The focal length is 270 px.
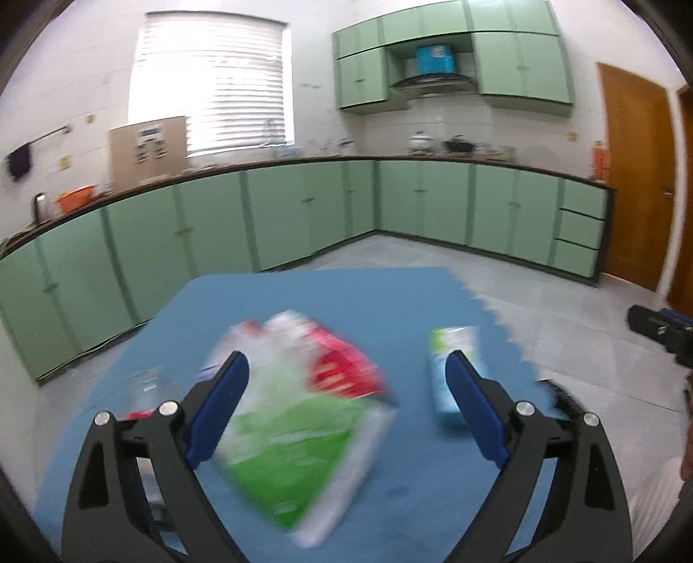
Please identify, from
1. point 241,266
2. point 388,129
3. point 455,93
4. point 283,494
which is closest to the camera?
point 283,494

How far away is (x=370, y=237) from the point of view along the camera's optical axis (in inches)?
101.80

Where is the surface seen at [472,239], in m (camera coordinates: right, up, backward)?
(1.038, 0.379, -2.056)

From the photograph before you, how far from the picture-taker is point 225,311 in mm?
415

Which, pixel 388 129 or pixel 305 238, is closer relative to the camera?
pixel 305 238

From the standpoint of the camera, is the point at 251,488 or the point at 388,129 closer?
the point at 251,488

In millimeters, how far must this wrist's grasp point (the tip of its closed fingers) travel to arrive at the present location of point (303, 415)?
69

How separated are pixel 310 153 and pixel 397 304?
2455 mm

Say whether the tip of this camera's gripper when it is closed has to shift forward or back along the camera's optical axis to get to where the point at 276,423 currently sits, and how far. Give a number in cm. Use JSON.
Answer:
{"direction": "forward", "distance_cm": 2.8}

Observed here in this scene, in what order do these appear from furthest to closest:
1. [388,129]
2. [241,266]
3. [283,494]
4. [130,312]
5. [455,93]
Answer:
[388,129], [455,93], [241,266], [130,312], [283,494]

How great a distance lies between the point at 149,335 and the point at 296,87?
2.64 meters

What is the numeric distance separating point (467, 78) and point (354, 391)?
2443 mm

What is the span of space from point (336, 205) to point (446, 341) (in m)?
2.03

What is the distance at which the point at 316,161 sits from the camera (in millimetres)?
1865

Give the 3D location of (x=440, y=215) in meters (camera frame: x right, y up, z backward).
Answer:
(0.791, 0.596, -2.179)

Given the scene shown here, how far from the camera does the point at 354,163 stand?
2178 millimetres

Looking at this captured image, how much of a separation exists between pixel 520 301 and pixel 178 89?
9.159 ft

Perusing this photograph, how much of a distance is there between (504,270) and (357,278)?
5.569ft

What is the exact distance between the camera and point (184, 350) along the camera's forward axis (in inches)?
12.52

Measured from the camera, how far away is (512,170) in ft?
5.28

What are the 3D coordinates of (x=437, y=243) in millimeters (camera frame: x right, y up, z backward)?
(797, 372, -2300)

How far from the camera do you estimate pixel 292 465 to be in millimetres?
143

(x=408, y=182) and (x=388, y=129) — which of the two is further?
(x=388, y=129)

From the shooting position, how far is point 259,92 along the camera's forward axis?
1.80 m

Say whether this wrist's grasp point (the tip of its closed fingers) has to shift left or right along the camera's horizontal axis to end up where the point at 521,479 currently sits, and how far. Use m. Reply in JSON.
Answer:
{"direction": "right", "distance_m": 0.040}

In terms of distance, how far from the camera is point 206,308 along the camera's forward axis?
426mm

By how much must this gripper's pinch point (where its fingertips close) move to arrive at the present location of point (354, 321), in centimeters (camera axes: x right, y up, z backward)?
(0.7, -1.8, -24.4)
